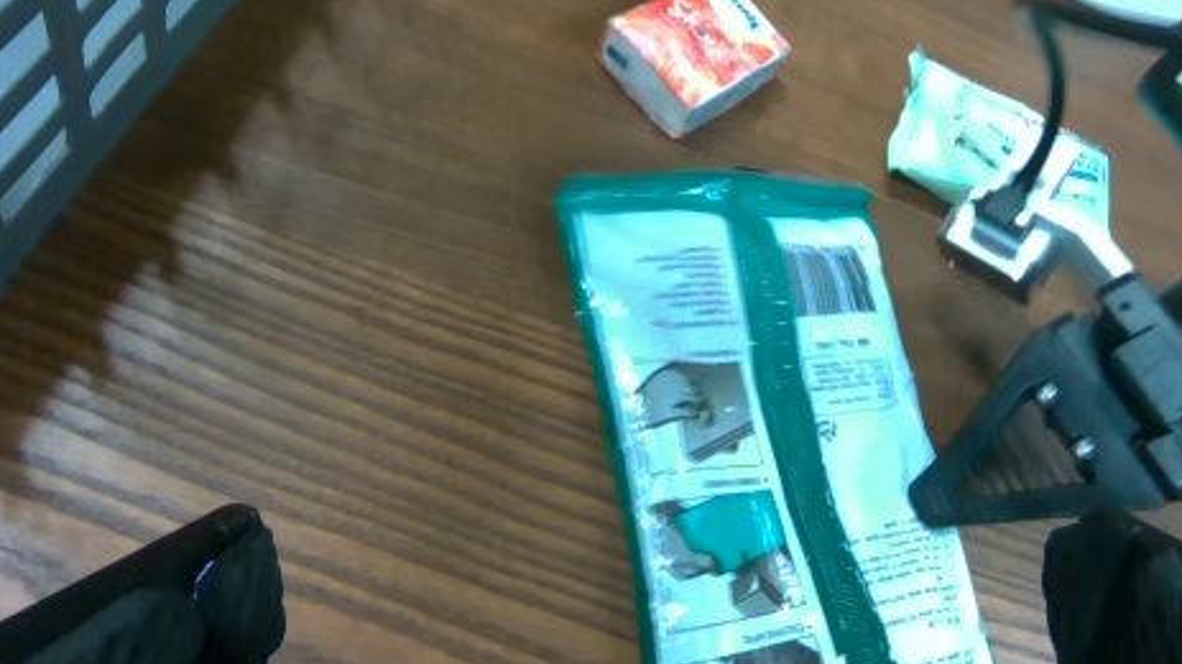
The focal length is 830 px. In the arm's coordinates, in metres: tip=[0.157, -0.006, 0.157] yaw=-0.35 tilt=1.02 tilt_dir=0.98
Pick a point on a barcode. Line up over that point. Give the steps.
Barcode: at (823, 266)
Where the gripper would land: (450, 655)
Gap right in the picture ≈ 0.127 m
Gap up in the picture ≈ 0.146 m
Picture right, in the arm's axes = (cos(yaw), sin(yaw)) = (cos(-0.35), sin(-0.35)) = (0.939, -0.343)
Picture up, in the arm's axes = (-sin(yaw), cos(yaw)) = (0.343, 0.939)
Move = gap right * picture right + gap up * picture up = 0.127 * (0.939, -0.343) + 0.146 * (0.343, 0.939) = (0.169, 0.094) m
New position = tip + move = (0.157, -0.006) + (0.169, 0.094) = (0.326, 0.088) m
Distance to move = sqrt(0.169^2 + 0.094^2) = 0.193 m
Lined up already (within 0.02 m)? 0.193 >= 0.02, so no
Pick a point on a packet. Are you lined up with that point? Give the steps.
Packet: at (802, 588)
Where the gripper would land: (450, 655)
Gap right in the picture ≈ 0.113 m
Gap up in the picture ≈ 0.024 m
Picture right, in the arm's axes = (cos(yaw), sin(yaw)) = (cos(-0.35), sin(-0.35)) = (0.939, -0.343)
Picture up, in the arm's axes = (-sin(yaw), cos(yaw)) = (0.343, 0.939)
Move = gap right * picture right + gap up * picture up = 0.113 * (0.939, -0.343) + 0.024 * (0.343, 0.939) = (0.114, -0.016) m
New position = tip + move = (0.157, -0.006) + (0.114, -0.016) = (0.271, -0.022) m
Distance to move = sqrt(0.114^2 + (-0.016)^2) = 0.115 m
Lined up (within 0.02 m)? 0.115 >= 0.02, so no
